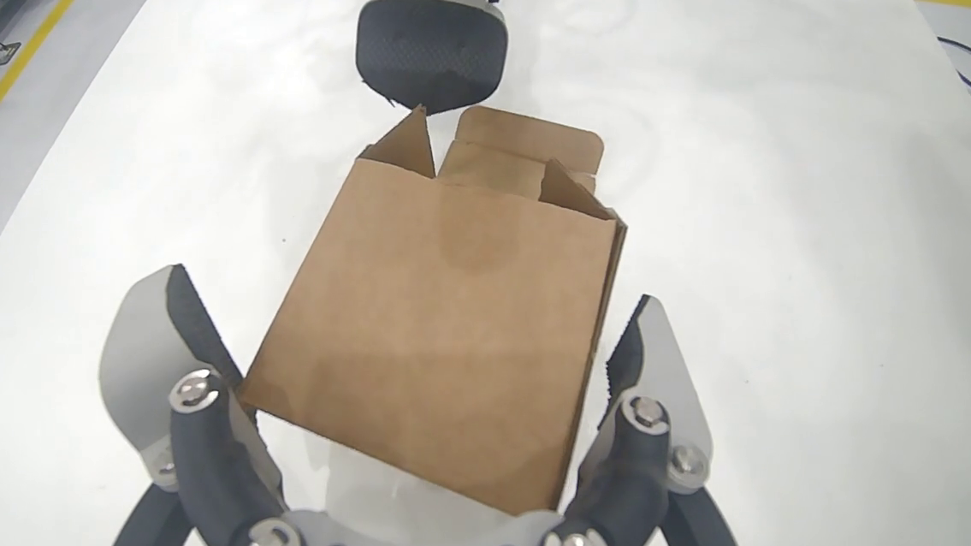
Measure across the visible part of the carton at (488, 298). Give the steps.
Real span: about 7.8 cm
Edge pixels: (319, 231), (597, 342)
Span in the image = sqrt((597 - 319)^2 + (342 - 231)^2) = 299 px
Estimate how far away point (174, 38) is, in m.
0.298
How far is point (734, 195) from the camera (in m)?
0.199
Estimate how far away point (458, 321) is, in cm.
9.6
